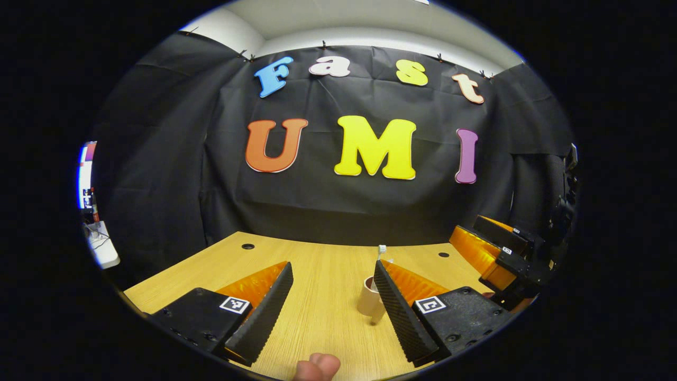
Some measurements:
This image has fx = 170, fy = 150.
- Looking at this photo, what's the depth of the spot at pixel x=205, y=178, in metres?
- roughly 0.651m
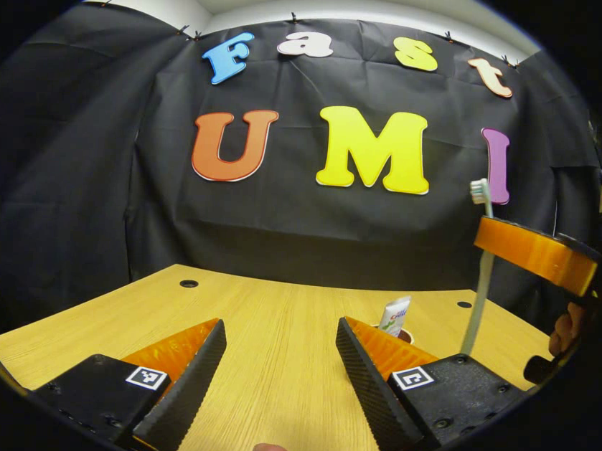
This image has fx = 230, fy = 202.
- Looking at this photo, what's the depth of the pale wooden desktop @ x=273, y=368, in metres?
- roughly 0.309m
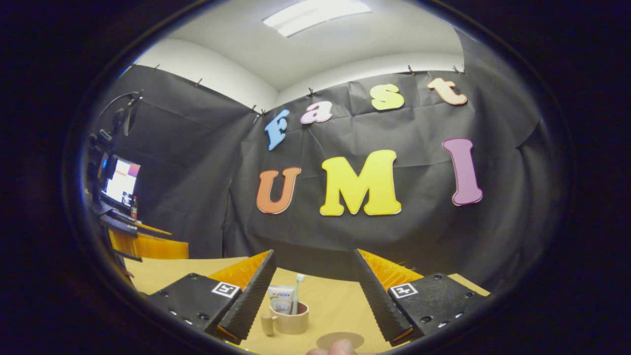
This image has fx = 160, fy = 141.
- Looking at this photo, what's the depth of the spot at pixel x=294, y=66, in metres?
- roughly 1.578m
